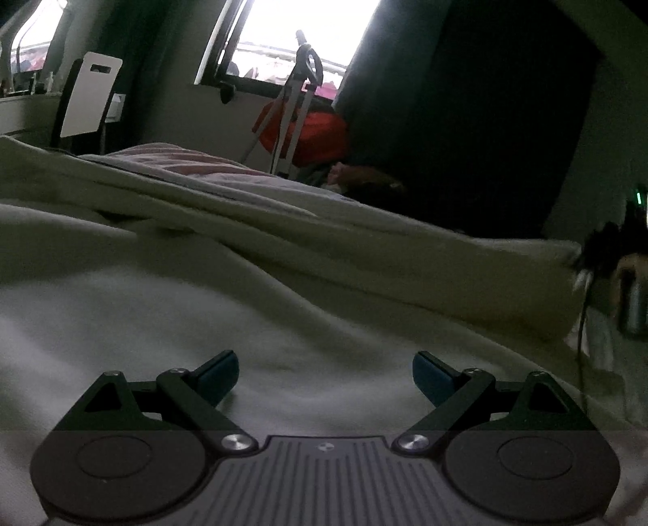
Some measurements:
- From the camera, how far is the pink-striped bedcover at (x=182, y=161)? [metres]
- 0.454 m
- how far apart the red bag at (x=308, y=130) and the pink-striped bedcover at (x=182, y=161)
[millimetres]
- 818 mm
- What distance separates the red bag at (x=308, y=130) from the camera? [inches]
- 44.7 in
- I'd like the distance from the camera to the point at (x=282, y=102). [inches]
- 40.5 in
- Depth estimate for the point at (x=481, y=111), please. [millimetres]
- 1317 mm
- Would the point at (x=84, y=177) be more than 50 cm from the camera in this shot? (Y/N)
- N
